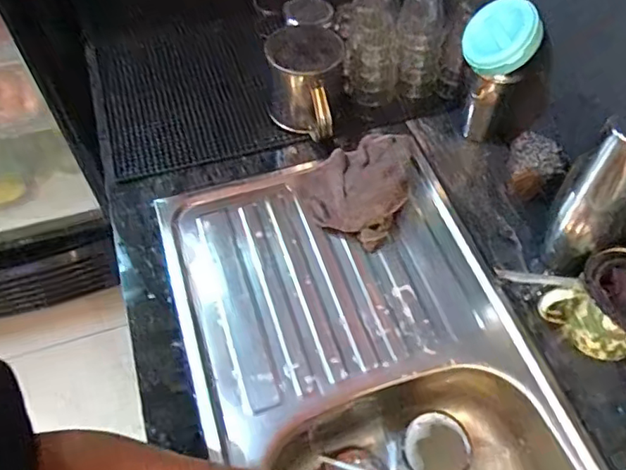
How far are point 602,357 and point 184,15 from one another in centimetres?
114.3

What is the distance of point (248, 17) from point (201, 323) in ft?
1.868

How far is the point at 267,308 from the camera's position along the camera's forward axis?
72.3cm

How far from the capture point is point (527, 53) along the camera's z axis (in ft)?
2.254

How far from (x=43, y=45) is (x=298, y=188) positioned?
0.636 metres

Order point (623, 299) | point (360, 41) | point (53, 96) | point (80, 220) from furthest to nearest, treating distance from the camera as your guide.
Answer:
1. point (80, 220)
2. point (53, 96)
3. point (360, 41)
4. point (623, 299)

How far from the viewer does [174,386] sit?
0.648 m

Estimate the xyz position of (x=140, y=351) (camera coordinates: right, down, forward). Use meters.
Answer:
(-0.204, 0.137, 0.680)

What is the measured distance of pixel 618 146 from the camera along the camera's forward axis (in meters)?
0.567

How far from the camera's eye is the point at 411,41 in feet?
2.619

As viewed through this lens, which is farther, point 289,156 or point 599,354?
point 289,156

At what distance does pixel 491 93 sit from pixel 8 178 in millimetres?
1158

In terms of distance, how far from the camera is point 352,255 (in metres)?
0.752

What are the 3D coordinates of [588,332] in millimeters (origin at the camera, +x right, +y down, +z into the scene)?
(322, 113, 646)

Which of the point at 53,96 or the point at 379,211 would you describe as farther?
the point at 53,96

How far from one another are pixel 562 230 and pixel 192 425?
1.627ft

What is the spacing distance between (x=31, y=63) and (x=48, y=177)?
0.394 meters

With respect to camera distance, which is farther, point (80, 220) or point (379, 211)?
point (80, 220)

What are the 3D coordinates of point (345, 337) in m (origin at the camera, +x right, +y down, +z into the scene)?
(0.040, 0.124, 0.683)

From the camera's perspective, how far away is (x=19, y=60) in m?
1.050

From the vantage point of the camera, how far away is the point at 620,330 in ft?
2.023

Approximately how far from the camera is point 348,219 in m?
0.741

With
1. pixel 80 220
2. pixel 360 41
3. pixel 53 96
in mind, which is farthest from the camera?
pixel 80 220
